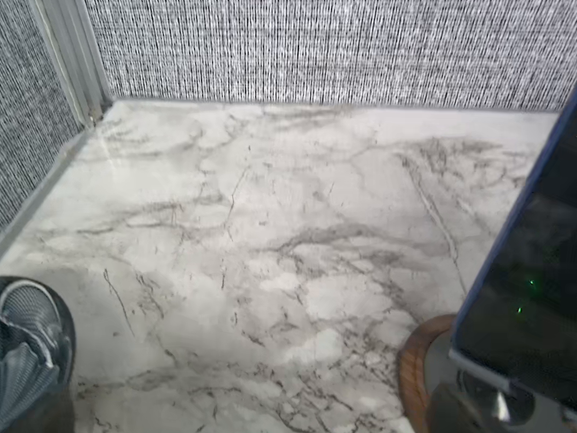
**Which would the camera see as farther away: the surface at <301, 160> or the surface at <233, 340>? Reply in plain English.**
It would be the surface at <301, 160>.

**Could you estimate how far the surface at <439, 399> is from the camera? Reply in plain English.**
Its depth is about 9.6 centimeters.

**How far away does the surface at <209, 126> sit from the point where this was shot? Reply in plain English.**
39.5 centimeters.

